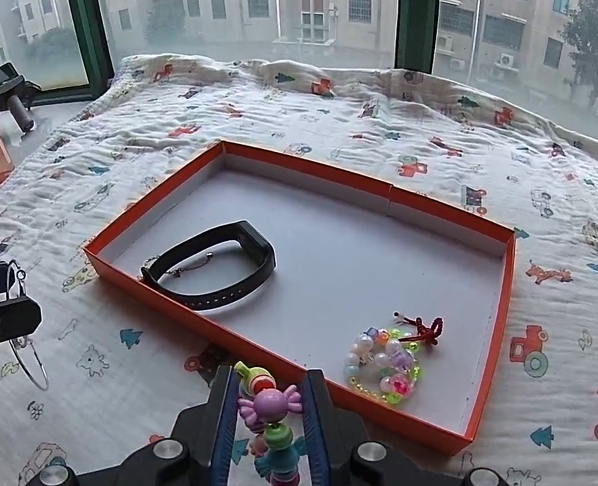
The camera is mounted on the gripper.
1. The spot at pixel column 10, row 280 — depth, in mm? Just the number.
175
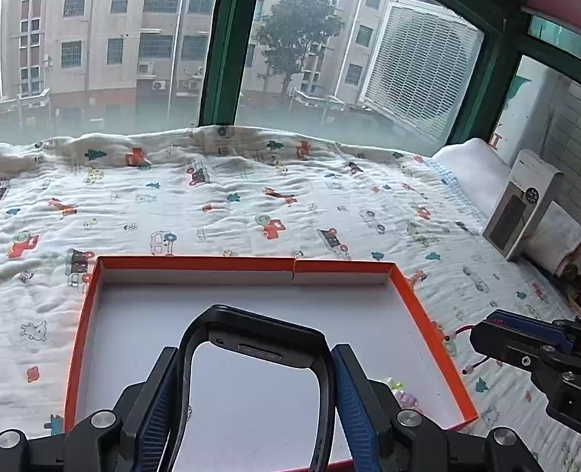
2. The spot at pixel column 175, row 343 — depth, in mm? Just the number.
251
